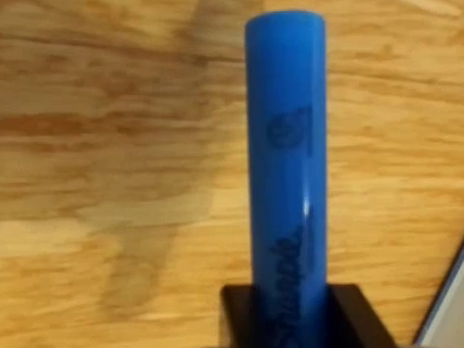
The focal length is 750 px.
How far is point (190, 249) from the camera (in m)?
0.220
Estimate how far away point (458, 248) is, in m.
0.271
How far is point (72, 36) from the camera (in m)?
0.172
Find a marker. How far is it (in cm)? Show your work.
Position in the image: (287, 157)
Endpoints: (251, 230), (326, 228)
Apparent span = √((326 − 251)² + (230 − 228)²) = 75 px
Actual span ≈ 1.6 cm
Distance from the camera = focal length × actual span ÷ apparent span = 750 × 1.6 ÷ 75 = 16.0 cm
